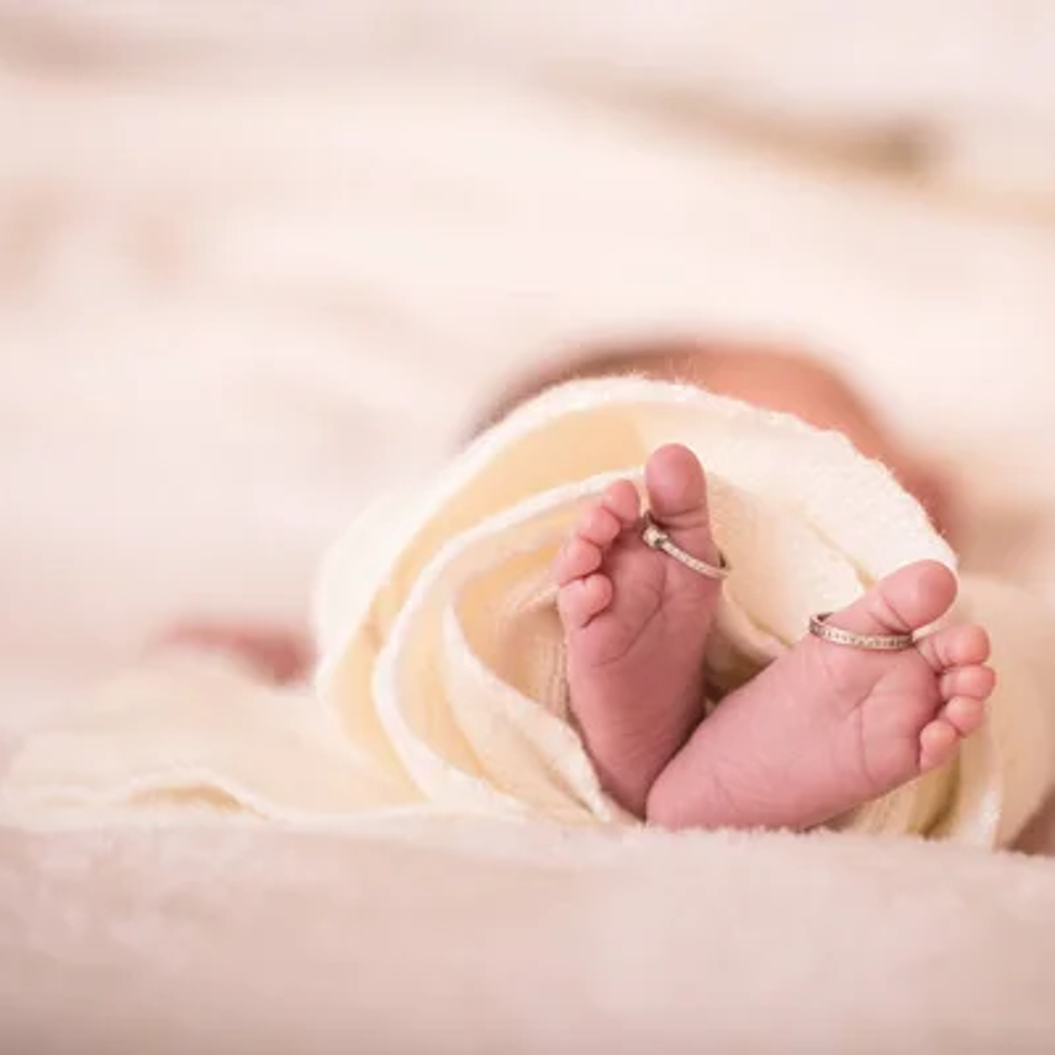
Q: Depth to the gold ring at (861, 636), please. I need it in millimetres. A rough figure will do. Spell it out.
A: Five hundred thirty-five millimetres.
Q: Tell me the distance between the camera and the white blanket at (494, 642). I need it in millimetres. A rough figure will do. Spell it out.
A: Five hundred ninety-two millimetres.
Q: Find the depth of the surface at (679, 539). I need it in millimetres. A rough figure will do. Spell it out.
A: Five hundred forty-nine millimetres.
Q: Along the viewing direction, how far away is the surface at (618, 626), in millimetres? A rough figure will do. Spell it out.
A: Five hundred forty-nine millimetres.
